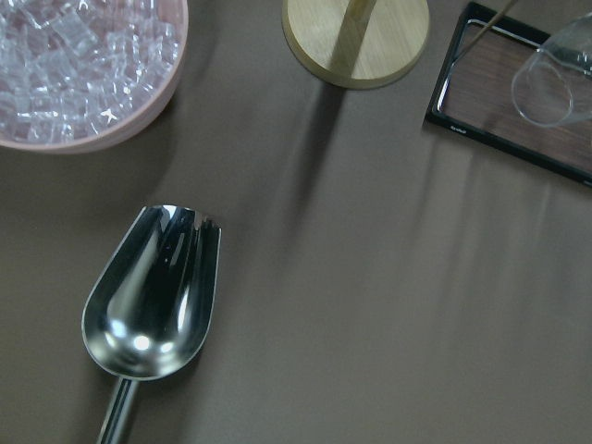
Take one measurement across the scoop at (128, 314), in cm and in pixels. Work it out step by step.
True span ≈ 9.5 cm
Edge pixels: (91, 292), (194, 355)
Span in the image = √((194 - 91)² + (355 - 292)²) = 121 px
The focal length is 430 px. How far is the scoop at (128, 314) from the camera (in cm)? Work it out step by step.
Depth = focal length × true span / span in the image = 430 × 9.5 / 121 = 33.8 cm
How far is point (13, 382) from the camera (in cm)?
35.6
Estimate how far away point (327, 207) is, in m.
0.405
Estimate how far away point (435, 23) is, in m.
0.445
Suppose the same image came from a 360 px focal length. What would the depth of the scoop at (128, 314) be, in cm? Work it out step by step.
Depth = focal length × true span / span in the image = 360 × 9.5 / 121 = 28.3 cm
